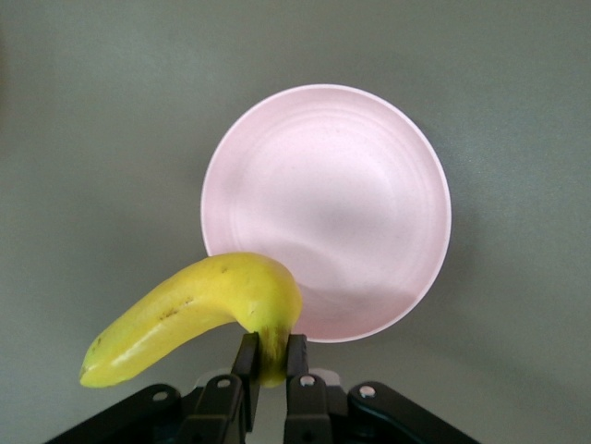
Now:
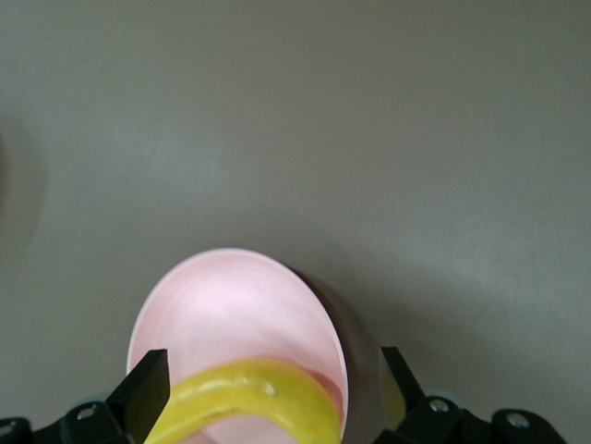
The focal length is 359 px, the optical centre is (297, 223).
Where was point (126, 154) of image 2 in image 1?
out of view
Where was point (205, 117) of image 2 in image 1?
out of view
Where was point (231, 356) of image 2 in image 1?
[312, 206]
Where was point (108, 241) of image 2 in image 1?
[147, 104]
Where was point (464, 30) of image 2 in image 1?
out of view
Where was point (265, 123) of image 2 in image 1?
out of view
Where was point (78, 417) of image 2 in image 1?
on the gripper
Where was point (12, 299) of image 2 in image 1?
[42, 179]
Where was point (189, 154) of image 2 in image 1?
out of view
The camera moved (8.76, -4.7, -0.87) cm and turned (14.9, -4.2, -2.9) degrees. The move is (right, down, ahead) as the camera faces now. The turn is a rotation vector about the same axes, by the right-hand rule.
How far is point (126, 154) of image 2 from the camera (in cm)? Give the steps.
In image 1: out of view, so can't triangulate
Estimated depth ≈ 38.9 cm
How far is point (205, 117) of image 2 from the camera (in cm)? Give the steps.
In image 1: out of view, so can't triangulate
Estimated depth ≈ 35.5 cm
